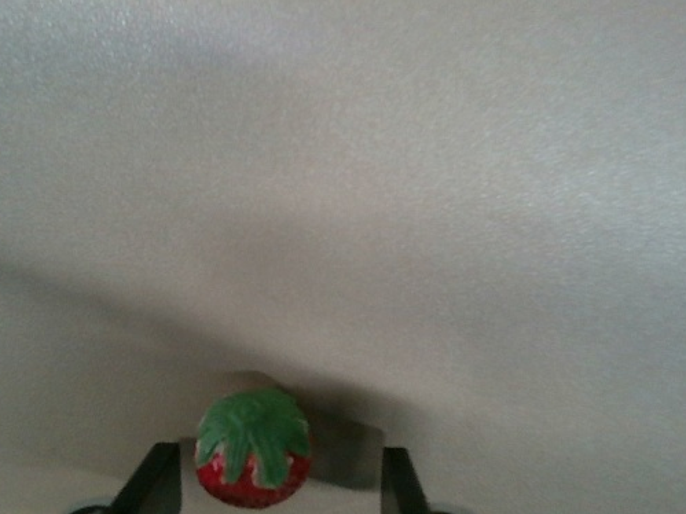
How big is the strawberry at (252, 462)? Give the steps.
Physical size ≈ 2.9 cm
Endpoints: (252, 390), (252, 507)
Apparent size = 507 - 390 = 117 px
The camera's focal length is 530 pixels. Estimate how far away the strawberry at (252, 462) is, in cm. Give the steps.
Distance from the camera = focal length · physical size / apparent size = 530 · 2.9 / 117 = 13.1 cm
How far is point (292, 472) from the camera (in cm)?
13.2
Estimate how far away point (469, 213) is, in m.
0.137
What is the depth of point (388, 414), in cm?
15.2
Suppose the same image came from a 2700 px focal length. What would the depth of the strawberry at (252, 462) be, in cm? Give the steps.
Distance from the camera = focal length · physical size / apparent size = 2700 · 2.9 / 117 = 66.9 cm
